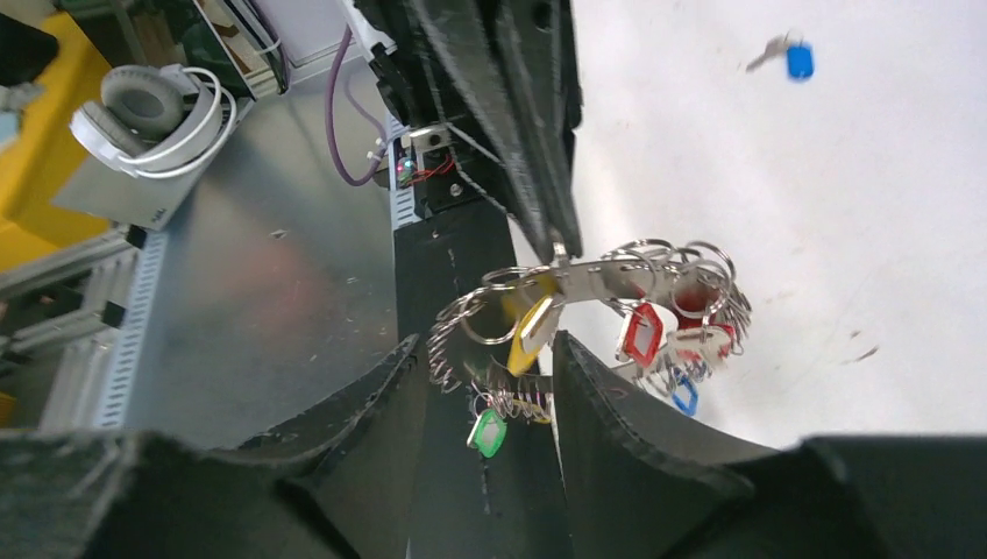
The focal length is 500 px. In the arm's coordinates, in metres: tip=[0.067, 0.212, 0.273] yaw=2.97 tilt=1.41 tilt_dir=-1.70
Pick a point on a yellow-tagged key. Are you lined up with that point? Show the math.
Yellow-tagged key: at (539, 323)
Where the gripper would land if lowered vertically: (606, 479)
Error right in the image ≈ 0.008 m (as if seen from straight overhead; perspective puts the point's pixel left of the landing spot)
Error up in the image ≈ 0.019 m
Image right, in the arm's axes = (cos(yaw), sin(yaw)) = (cos(2.97), sin(2.97)) = (-0.985, 0.171)
Image up, in the arm's axes = (-sin(yaw), cos(yaw)) = (-0.171, -0.985)
Move = error right · image right + error up · image up = 0.008 · (-0.985, 0.171) + 0.019 · (-0.171, -0.985) = (-0.011, -0.017) m
Target = tip + move = (0.067, 0.212) + (-0.011, -0.017) = (0.056, 0.195) m
Length of the move = √((-0.011)² + (-0.017)²) = 0.02025 m
Lined up (within 0.02 m)? 0.02025 ≥ 0.02, so no
